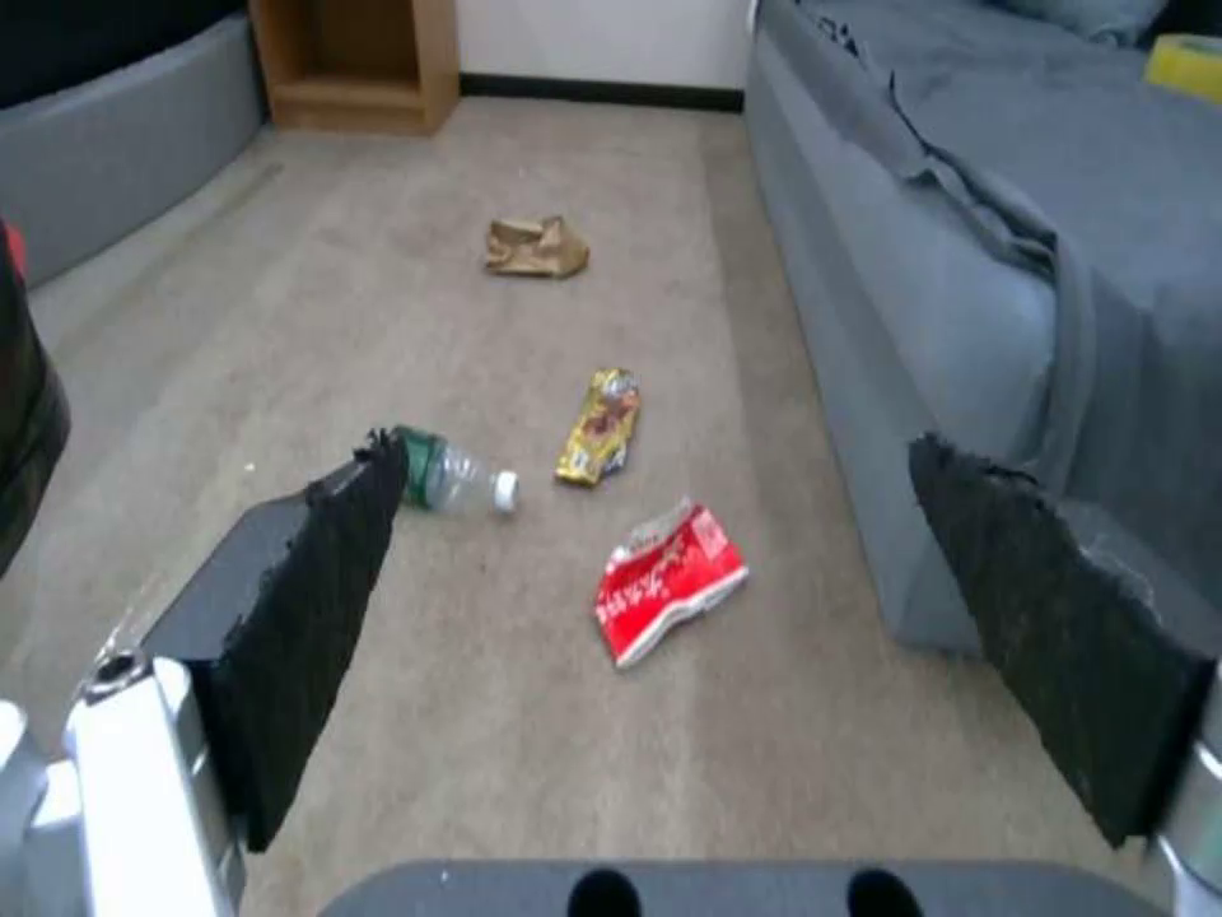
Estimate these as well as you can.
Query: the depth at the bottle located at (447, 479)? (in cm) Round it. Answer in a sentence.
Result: From the lens, the bottle located at (447, 479) is about 70 centimetres away.
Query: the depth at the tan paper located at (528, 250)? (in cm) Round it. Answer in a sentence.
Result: From the lens, the tan paper located at (528, 250) is about 107 centimetres away.
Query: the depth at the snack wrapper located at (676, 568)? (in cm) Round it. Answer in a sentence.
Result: From the lens, the snack wrapper located at (676, 568) is about 64 centimetres away.
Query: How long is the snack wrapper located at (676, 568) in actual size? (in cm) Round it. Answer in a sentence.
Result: A ruler laid along the snack wrapper located at (676, 568) would read about 16 centimetres.
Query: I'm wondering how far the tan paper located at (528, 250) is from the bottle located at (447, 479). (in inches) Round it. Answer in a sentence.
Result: A string stretched from the bottle located at (447, 479) to the tan paper located at (528, 250) would measure 19 inches.
